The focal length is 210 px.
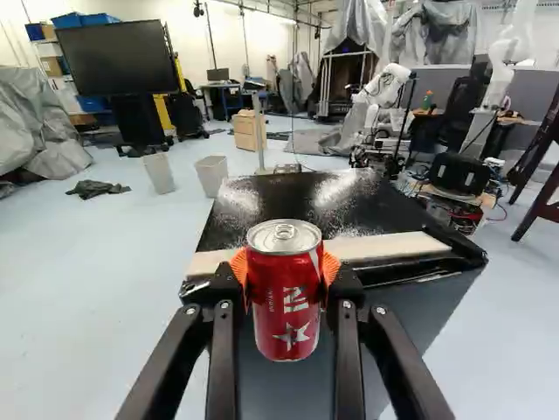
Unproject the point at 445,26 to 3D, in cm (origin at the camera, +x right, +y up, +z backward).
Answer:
(219.1, 267.4, -279.3)

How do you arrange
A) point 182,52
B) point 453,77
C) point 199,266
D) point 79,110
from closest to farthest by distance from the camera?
point 199,266 < point 453,77 < point 79,110 < point 182,52

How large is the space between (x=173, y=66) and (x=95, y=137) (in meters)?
3.278

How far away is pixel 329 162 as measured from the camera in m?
3.102

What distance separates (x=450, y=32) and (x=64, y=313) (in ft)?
16.829

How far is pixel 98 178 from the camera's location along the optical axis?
288.8cm

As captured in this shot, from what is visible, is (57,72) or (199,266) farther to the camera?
(57,72)

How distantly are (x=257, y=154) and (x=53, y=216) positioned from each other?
2612mm

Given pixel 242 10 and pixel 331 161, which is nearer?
pixel 331 161

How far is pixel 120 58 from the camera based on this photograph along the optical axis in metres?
2.832

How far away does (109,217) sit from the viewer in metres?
1.996

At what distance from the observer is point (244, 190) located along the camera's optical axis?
21.64 inches

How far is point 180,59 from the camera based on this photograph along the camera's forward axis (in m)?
5.481

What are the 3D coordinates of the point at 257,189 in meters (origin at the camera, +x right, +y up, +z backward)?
(-0.082, 0.078, -0.553)

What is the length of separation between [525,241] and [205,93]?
7647 millimetres

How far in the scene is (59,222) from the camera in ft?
6.390

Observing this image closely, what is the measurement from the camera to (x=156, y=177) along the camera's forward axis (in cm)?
226.3

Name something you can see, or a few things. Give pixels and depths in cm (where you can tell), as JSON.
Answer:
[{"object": "silver lid", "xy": [284, 236]}, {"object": "pale flat strip", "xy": [384, 247], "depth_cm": 35.3}]
